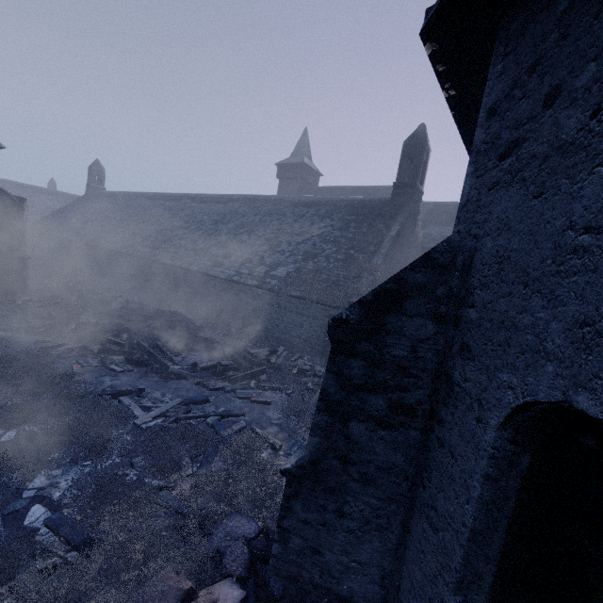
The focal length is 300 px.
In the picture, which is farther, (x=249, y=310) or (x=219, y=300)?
(x=219, y=300)

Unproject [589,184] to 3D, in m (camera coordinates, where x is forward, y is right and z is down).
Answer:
(1.85, 1.77, -0.72)

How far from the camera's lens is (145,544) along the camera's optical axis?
14.2ft

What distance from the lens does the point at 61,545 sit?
14.0 feet

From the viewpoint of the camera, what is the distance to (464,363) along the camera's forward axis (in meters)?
2.75

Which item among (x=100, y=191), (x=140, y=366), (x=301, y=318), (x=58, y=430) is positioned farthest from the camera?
(x=100, y=191)

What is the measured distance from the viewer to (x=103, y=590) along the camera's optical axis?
3703mm

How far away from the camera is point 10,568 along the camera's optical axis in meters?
3.86

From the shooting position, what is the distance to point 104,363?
10.1 m

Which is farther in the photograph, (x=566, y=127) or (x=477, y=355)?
(x=477, y=355)

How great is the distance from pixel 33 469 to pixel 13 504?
2.70 ft

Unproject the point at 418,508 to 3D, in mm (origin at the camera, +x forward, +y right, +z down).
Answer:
(3121, 1214, 2141)

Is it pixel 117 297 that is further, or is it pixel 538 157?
pixel 117 297

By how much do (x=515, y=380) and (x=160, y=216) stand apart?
3052 centimetres

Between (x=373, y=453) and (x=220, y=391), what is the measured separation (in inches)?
295

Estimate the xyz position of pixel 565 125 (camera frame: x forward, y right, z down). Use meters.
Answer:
(2.07, 1.81, -1.21)

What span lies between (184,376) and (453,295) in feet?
30.9

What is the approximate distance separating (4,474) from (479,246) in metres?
7.80

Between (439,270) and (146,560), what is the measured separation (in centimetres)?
524

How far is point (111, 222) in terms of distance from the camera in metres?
29.6

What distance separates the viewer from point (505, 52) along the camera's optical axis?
9.23 feet

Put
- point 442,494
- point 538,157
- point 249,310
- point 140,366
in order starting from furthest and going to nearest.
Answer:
point 249,310 → point 140,366 → point 442,494 → point 538,157

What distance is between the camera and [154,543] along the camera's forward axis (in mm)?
4344
